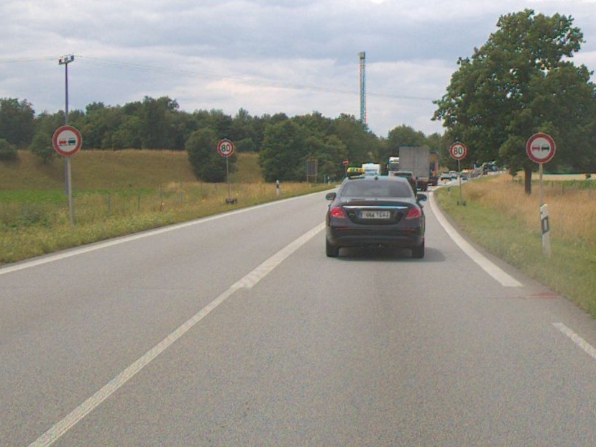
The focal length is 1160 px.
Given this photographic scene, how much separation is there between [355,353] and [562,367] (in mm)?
1742

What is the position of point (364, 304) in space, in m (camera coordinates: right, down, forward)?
(0.77, 0.89, 13.44)

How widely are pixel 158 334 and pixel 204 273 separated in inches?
273

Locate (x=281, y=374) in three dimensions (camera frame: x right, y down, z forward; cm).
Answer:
(-12, 108, 890)

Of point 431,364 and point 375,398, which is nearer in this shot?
point 375,398

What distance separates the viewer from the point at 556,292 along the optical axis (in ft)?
47.9

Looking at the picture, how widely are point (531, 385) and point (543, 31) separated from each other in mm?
67567

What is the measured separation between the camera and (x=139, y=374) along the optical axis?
29.4 feet

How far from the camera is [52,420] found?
7310 millimetres

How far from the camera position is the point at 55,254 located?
22348 mm

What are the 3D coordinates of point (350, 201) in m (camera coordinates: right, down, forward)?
(0.97, -0.39, 21.53)

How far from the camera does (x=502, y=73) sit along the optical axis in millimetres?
77051

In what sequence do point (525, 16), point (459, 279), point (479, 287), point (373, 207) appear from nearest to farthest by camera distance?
1. point (479, 287)
2. point (459, 279)
3. point (373, 207)
4. point (525, 16)

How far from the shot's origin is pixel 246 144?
176 ft

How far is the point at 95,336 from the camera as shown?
1092 cm

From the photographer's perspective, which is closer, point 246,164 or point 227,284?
point 227,284

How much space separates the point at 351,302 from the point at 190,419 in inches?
255

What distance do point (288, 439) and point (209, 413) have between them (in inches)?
33.5

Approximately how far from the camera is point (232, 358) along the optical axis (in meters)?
9.62

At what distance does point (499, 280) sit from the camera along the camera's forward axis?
54.1 ft

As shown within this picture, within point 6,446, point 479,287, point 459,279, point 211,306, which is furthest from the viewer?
point 459,279

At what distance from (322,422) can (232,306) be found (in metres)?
6.28

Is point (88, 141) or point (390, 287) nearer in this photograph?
point (390, 287)
